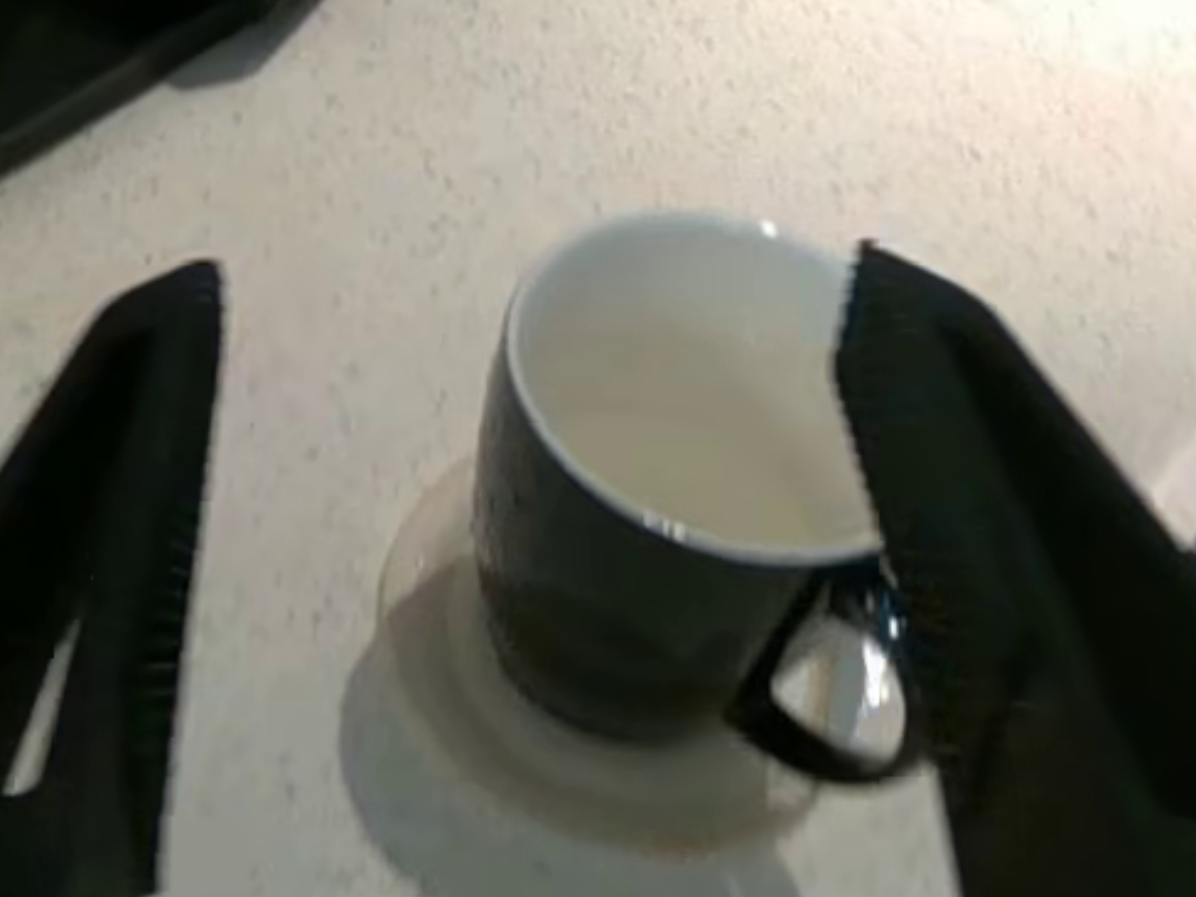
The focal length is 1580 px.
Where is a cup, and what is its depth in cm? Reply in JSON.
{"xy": [674, 527], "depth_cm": 29.0}
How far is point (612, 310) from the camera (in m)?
0.33
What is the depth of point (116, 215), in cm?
45.0
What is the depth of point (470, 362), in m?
0.43
